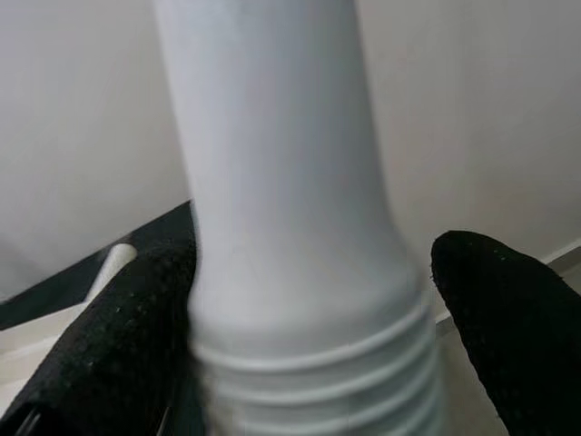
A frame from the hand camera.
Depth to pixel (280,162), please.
6.4 centimetres
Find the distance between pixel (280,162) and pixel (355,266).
2.2 centimetres
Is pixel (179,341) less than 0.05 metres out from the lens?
No
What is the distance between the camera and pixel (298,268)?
6.4 centimetres
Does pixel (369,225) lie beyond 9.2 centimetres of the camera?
No
